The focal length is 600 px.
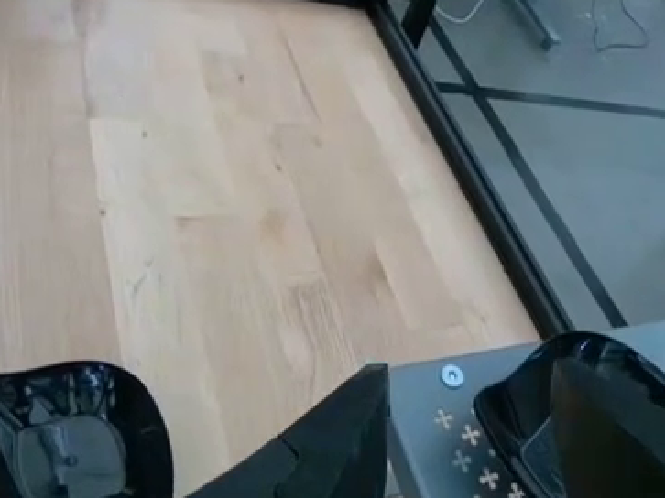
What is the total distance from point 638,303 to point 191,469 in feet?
6.166

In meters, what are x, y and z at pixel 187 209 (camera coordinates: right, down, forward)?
(-0.101, -0.027, 0.443)

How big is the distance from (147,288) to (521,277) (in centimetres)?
28.4

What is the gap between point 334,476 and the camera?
64mm

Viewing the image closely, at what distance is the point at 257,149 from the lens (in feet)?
1.666

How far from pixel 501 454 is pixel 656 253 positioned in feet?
7.286

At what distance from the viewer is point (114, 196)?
0.433 m

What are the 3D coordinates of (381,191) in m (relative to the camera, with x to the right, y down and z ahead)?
(0.044, -0.049, 0.517)

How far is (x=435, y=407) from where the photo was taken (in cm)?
20.8

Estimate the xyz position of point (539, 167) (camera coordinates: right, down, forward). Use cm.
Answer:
(79.5, -31.4, 221.7)

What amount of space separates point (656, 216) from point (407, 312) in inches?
86.66

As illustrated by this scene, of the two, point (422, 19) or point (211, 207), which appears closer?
point (211, 207)

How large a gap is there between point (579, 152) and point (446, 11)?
100.1cm

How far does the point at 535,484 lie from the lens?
6.78 inches

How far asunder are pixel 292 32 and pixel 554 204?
1.675 m

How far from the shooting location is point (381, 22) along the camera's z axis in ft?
2.269

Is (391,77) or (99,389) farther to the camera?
(391,77)

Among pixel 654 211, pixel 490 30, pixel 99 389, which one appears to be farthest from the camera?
pixel 490 30

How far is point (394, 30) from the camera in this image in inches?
26.88

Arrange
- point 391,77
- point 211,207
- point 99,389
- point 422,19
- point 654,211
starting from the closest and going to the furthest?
point 99,389, point 211,207, point 391,77, point 422,19, point 654,211

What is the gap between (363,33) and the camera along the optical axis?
0.687 metres

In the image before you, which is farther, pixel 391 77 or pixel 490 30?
pixel 490 30

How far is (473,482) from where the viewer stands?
0.192 m
